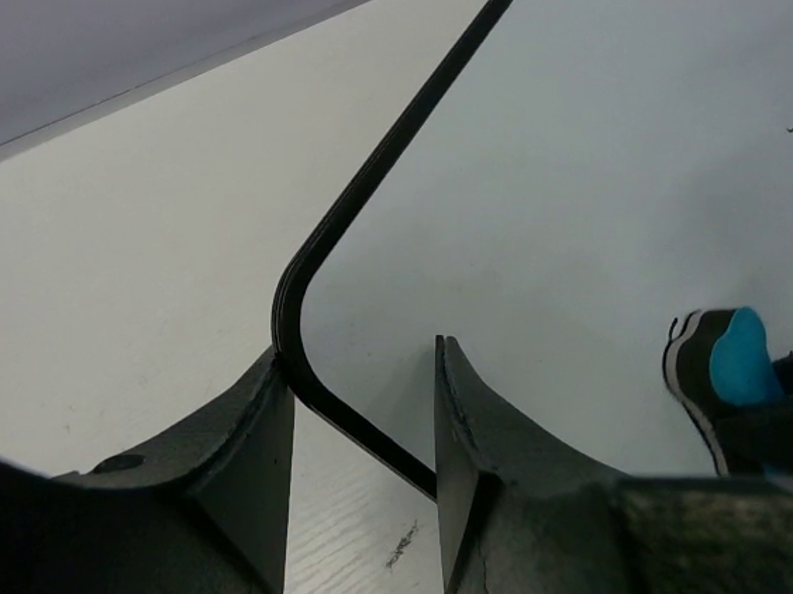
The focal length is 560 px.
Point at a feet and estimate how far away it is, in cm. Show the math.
Pixel: (717, 365)
Edges: (682, 404), (775, 377)
Span in the image = sqrt((775 - 682)**2 + (404 - 377)**2) = 97 px
Actual span ~ 3.4 cm
Depth = focal length * actual span / span in the image = 560 * 3.4 / 97 = 19.6 cm
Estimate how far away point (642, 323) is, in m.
0.203
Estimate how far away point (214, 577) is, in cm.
7.2
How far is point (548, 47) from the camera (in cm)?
19.3
